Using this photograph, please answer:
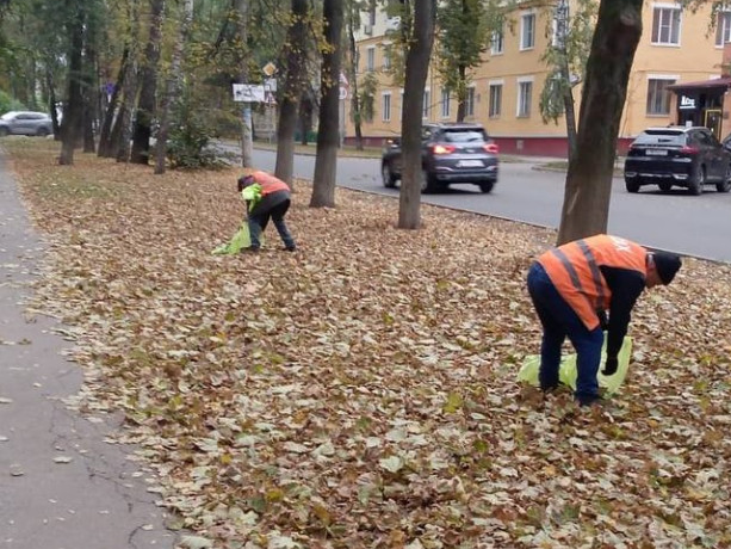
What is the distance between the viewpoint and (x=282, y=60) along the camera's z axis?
20.0 m

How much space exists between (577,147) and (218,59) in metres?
11.8

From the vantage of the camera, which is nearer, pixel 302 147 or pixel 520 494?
pixel 520 494

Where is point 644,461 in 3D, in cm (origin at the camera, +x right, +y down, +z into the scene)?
(153, 103, 554)

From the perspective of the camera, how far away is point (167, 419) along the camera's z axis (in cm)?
597

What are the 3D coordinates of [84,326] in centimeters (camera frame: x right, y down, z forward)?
(-234, 43, 831)

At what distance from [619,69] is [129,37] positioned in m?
20.0

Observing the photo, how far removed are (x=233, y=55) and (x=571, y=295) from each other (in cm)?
1567

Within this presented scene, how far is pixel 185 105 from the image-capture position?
28.6 meters

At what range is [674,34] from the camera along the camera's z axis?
4685cm

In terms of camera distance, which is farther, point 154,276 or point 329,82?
point 329,82

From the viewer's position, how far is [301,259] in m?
12.1

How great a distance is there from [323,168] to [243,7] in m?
6.23

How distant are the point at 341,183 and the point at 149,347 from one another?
2067cm

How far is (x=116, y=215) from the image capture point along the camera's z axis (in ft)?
54.7

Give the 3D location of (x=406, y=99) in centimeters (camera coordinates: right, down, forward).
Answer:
(60, -257, 1479)

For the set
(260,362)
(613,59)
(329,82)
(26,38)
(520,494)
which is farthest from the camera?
(26,38)

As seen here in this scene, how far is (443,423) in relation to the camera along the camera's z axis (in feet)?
20.0

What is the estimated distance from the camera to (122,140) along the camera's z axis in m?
31.0

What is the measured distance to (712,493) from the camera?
509 centimetres

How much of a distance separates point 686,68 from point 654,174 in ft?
79.7

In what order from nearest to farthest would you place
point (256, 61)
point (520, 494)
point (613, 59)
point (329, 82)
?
point (520, 494), point (613, 59), point (329, 82), point (256, 61)

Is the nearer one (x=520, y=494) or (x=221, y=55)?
(x=520, y=494)
